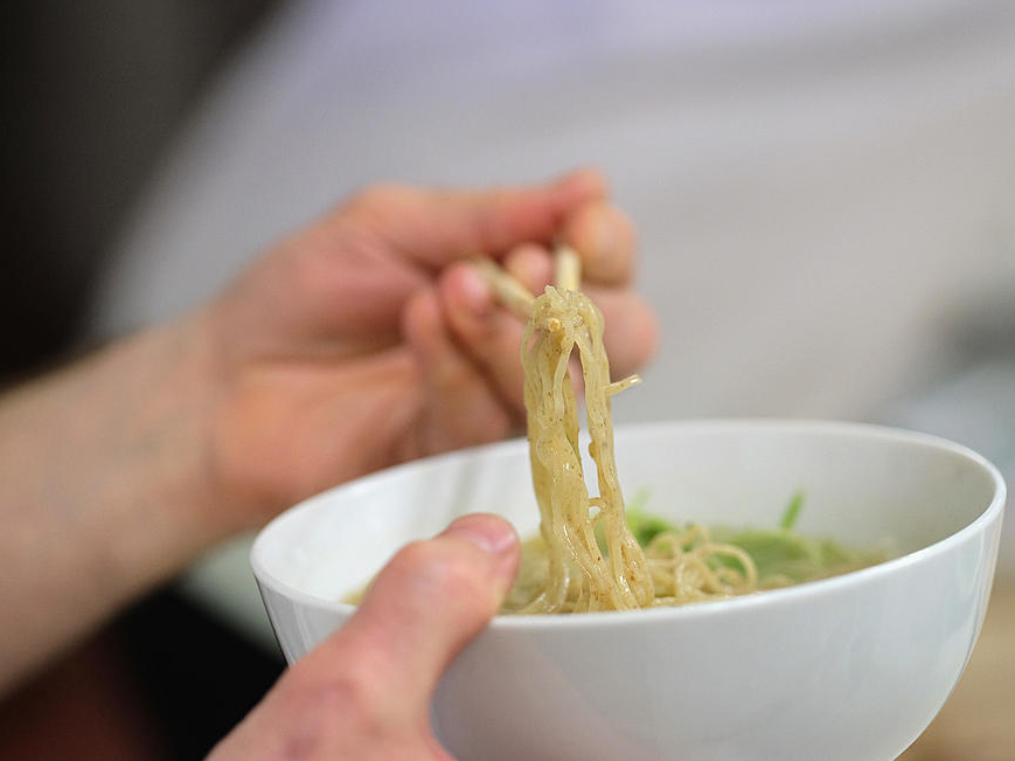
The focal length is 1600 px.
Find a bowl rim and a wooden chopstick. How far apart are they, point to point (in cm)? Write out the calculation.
Bowl rim: at (682, 610), depth ≈ 25.8 cm
Wooden chopstick: at (505, 286), depth ≈ 40.4 cm
Difference across the image ≈ 6.7 cm
Depth difference = 40.4 - 25.8 = 14.6 cm
Total distance = sqrt(difference across the image^2 + depth difference^2) = sqrt(6.7^2 + 14.6^2) = 16.1 cm
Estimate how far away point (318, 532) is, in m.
0.337
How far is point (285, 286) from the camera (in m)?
0.482
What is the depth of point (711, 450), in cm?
36.3
